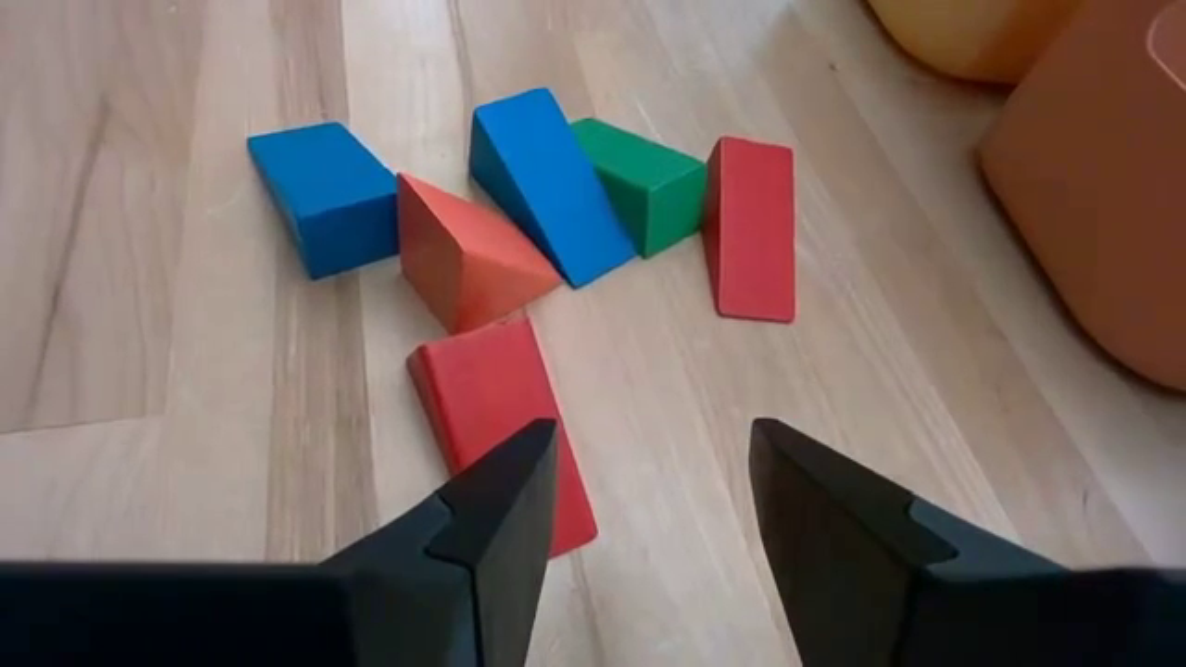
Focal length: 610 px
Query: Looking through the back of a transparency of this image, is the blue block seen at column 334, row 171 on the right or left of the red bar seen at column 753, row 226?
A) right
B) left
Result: A
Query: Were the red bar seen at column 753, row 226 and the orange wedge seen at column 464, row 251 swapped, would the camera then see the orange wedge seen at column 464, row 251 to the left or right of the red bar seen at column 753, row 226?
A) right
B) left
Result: A
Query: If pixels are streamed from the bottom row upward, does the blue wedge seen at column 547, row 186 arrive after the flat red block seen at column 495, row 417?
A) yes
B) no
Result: A
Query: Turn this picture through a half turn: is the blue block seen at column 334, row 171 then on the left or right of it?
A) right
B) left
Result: A
